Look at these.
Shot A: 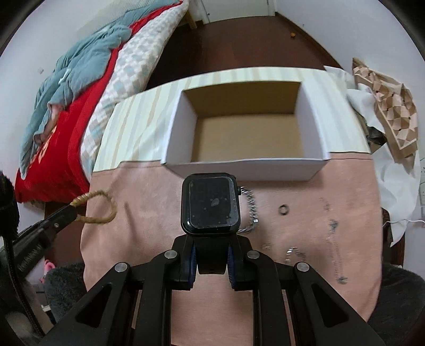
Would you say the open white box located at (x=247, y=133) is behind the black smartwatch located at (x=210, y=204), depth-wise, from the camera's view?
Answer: yes
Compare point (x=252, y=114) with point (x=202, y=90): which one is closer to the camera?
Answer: point (x=202, y=90)
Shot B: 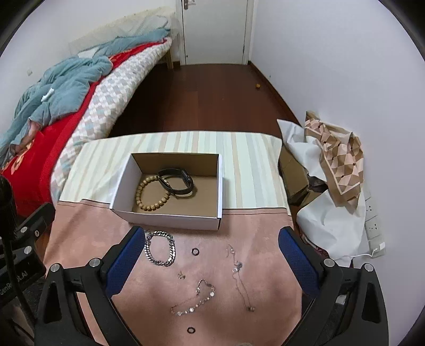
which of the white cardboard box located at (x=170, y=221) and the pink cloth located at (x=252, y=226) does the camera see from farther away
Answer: the pink cloth
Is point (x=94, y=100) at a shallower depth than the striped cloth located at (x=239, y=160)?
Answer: no
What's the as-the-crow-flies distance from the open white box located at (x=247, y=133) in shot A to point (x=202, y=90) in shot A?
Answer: 9.4 cm
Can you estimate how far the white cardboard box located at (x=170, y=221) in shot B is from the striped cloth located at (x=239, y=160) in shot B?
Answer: 21.0 cm
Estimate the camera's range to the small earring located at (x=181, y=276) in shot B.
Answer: 24.1 cm
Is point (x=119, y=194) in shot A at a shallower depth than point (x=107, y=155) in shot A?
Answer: yes
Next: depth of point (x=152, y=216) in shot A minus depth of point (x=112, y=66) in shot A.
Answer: -18.1 cm
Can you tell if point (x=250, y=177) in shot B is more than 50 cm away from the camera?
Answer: no
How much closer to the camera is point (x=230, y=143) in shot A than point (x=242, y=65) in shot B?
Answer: 157.5 cm
